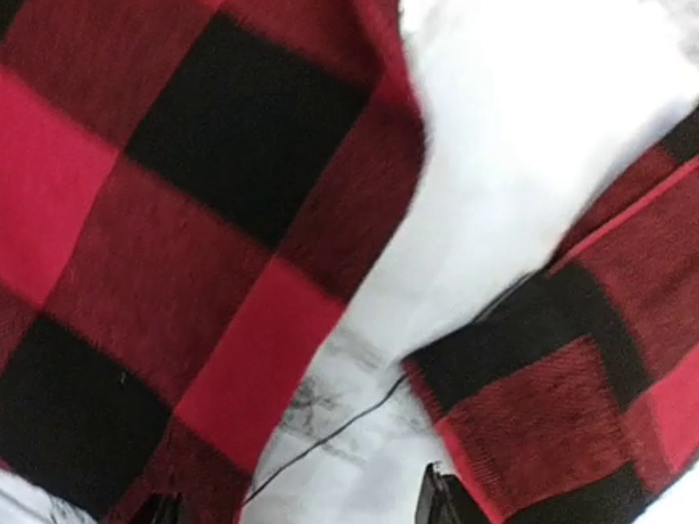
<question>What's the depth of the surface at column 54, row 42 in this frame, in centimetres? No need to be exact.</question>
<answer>Somewhere near 11 centimetres.</answer>
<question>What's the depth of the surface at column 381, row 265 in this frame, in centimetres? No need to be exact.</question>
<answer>Somewhere near 12 centimetres.</answer>
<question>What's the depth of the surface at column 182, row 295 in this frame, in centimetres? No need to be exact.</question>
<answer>Somewhere near 11 centimetres.</answer>
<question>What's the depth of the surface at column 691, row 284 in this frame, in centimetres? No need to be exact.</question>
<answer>Somewhere near 12 centimetres.</answer>
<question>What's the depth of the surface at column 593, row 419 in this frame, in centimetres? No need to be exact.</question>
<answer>Somewhere near 12 centimetres.</answer>
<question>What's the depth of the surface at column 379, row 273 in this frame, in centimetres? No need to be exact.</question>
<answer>Somewhere near 12 centimetres.</answer>
